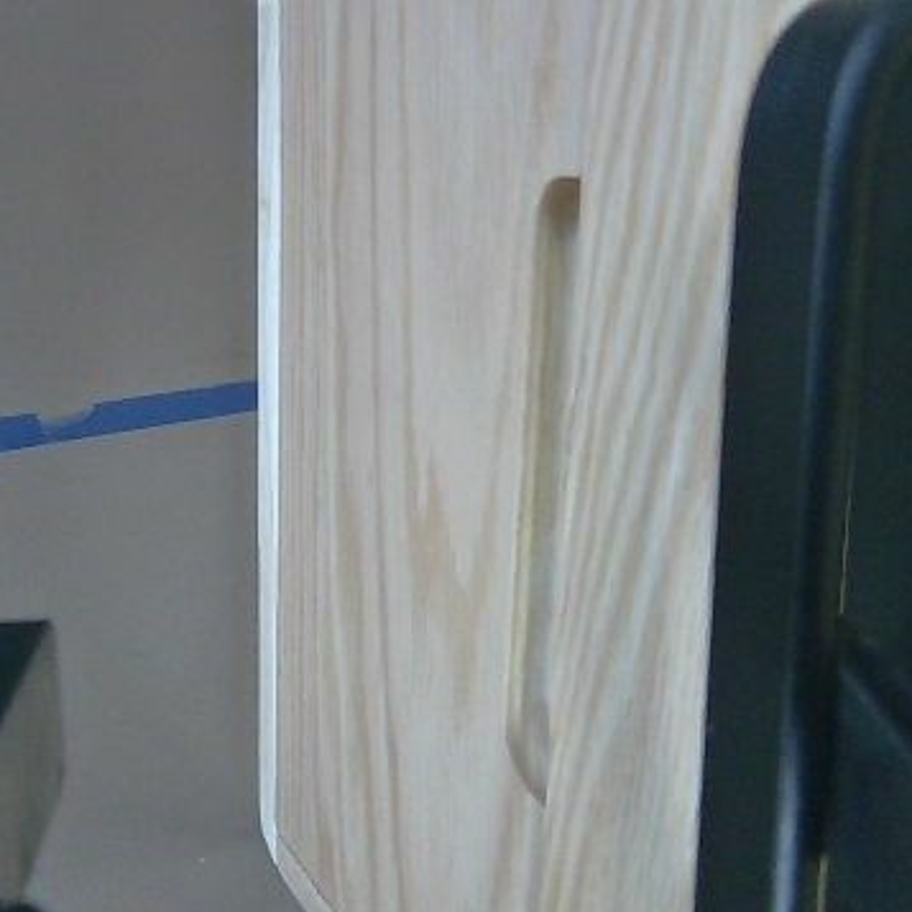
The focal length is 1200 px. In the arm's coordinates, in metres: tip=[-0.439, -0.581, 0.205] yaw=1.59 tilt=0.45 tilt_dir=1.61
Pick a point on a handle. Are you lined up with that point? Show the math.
Handle: pixel (790, 397)
Spot straight below the gripper: (73, 377)
Error right in the picture ≈ 0.025 m
Error up in the picture ≈ 0.040 m
Picture right, in the arm's axes = (cos(yaw), sin(yaw)) = (cos(1.59), sin(1.59)) = (-0.019, 1.000)
Picture up, in the arm's axes = (-sin(yaw), cos(yaw)) = (-1.000, -0.019)
Move = error right × picture right + error up × picture up = 0.025 × (-0.019, 1.000) + 0.040 × (-1.000, -0.019) = (-0.040, 0.024) m
Goal = tip + move = (-0.439, -0.581) + (-0.040, 0.024) = (-0.479, -0.557) m
Length of the move = √((-0.040)² + 0.024²) = 0.047 m
Lined up (within 0.02 m)? 0.047 ≥ 0.02, so no
